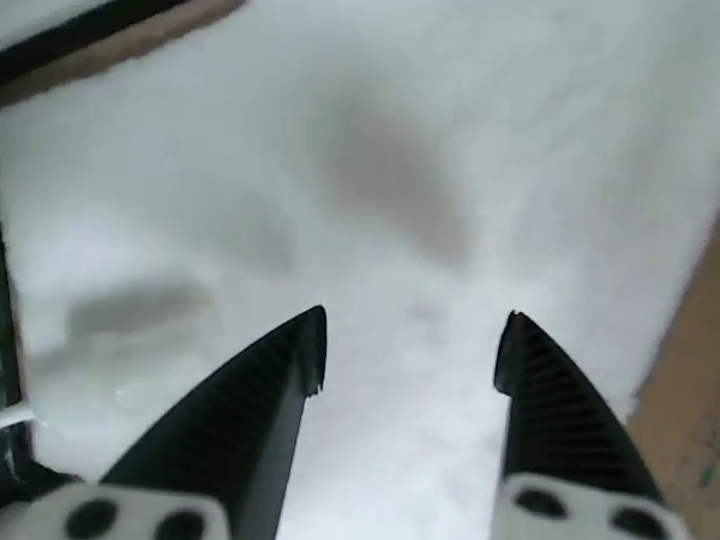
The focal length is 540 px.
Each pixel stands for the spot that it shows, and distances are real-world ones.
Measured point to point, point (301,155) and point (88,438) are 0.108 metres apart.
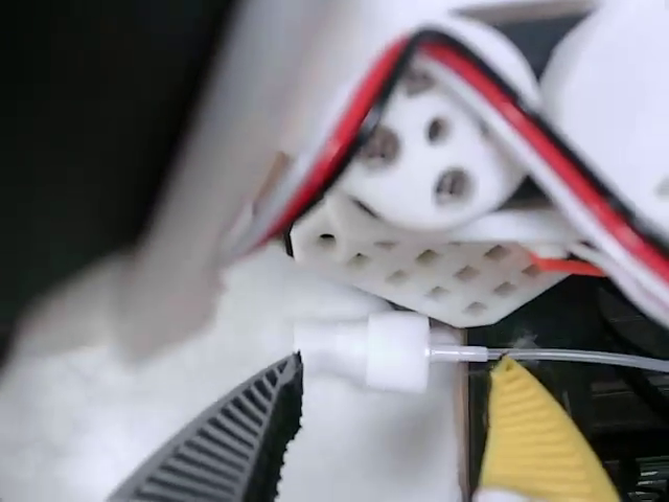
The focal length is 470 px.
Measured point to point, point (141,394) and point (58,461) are 0.047 metres apart.
